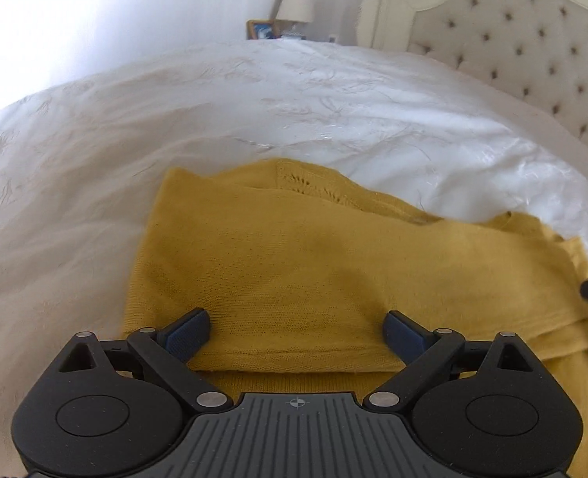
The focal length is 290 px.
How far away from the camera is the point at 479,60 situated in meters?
0.85

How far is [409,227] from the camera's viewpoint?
7.20 inches

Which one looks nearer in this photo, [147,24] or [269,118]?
[269,118]

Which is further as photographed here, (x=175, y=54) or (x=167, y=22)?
(x=167, y=22)

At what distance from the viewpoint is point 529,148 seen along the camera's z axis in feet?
1.27

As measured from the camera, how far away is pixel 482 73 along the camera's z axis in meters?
0.87

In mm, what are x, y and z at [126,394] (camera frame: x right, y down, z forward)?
(-41, 37, 55)

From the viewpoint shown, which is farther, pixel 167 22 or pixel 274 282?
pixel 167 22

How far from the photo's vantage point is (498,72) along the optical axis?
2.694ft

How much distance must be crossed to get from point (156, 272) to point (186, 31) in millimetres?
1383

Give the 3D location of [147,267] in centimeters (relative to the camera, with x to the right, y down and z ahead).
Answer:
(-7.3, 1.4, 13.2)

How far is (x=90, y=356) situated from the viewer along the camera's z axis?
0.07 metres

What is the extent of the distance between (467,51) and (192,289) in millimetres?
1333

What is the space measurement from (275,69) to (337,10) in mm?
1189

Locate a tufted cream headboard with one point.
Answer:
[535,52]

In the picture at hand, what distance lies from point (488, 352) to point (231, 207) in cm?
15.2

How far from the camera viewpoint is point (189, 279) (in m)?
0.14

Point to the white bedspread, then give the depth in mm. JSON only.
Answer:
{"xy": [183, 123], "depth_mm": 258}

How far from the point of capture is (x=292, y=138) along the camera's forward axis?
10.31 inches
